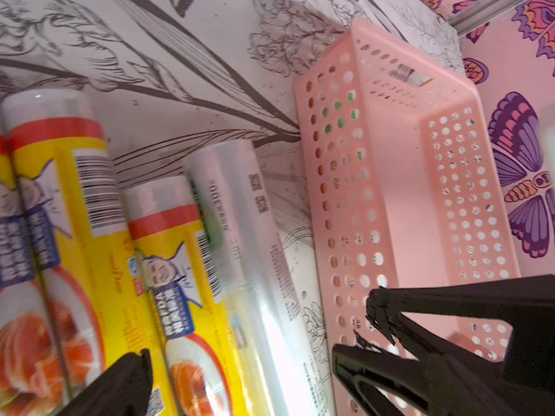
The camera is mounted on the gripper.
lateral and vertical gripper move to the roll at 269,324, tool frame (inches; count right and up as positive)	-0.5, -2.5
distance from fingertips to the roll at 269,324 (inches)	3.9
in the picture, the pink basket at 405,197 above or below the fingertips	above
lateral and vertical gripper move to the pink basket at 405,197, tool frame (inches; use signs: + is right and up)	5.6, -3.8
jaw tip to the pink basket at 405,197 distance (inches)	13.1
